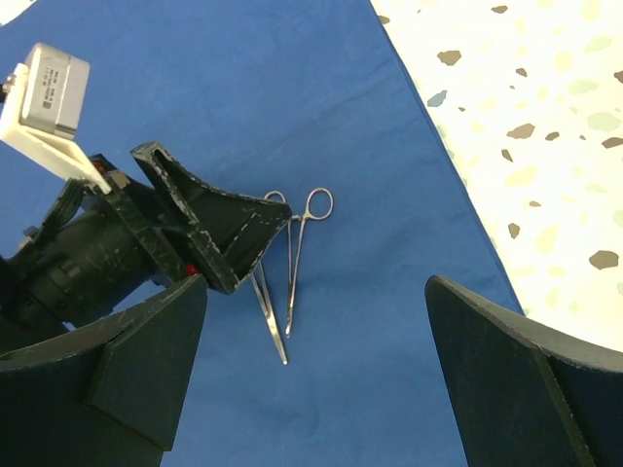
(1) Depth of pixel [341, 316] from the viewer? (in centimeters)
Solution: 31.2 cm
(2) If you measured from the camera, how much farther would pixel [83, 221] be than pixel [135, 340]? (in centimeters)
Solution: 12.5 cm
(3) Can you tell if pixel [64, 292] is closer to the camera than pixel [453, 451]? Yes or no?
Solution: Yes
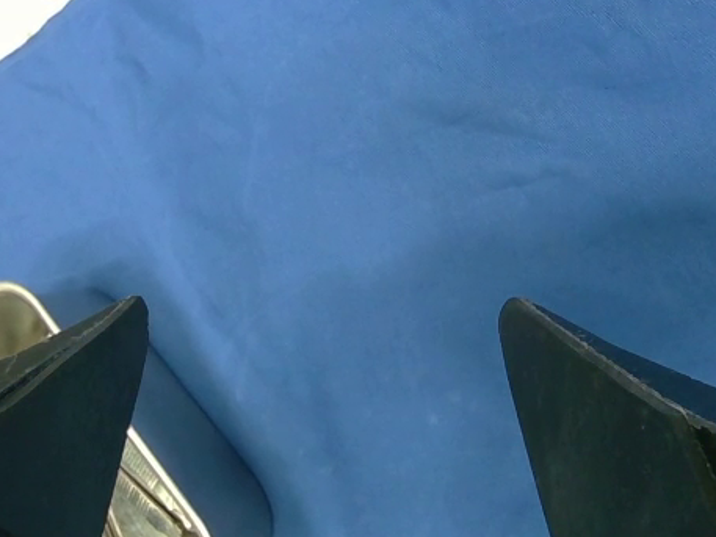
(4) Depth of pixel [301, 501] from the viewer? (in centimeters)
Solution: 23.3 cm
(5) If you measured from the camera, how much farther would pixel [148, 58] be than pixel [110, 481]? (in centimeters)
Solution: 12.3 cm
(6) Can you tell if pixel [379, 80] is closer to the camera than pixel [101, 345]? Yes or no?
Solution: No
